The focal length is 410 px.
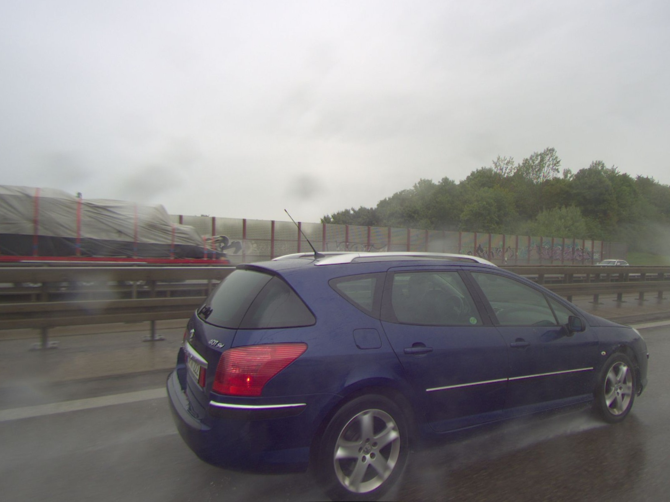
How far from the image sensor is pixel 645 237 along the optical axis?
68.0 meters

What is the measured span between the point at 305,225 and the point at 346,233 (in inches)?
133

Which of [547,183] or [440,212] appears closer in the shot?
[440,212]

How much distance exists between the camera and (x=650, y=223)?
70.3 metres

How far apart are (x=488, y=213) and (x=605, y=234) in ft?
84.8

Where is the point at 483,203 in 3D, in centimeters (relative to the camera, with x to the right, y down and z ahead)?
(1906, -581, 5201)

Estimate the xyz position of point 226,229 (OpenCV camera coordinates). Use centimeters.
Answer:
(-402, -78, 1561)

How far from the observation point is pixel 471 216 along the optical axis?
52.1 meters

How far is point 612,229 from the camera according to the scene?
64608 millimetres

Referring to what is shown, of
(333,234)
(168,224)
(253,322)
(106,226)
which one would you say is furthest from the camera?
(333,234)

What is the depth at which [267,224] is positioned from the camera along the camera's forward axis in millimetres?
29232

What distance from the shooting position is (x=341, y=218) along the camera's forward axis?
222ft

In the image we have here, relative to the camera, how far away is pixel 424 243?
3578 cm

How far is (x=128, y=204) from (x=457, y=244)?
29.9 meters

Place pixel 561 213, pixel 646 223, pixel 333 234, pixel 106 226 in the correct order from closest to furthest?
pixel 106 226, pixel 333 234, pixel 561 213, pixel 646 223

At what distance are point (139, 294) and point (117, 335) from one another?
1.39m

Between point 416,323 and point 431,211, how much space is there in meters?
63.0

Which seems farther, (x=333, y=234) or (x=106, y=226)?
(x=333, y=234)

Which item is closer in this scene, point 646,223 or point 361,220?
point 361,220

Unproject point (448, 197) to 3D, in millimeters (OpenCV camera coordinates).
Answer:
(17911, -8075, 64207)

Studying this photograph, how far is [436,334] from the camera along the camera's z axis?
2.81 m

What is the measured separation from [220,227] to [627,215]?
74.2 m

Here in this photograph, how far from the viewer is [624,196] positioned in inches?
2669
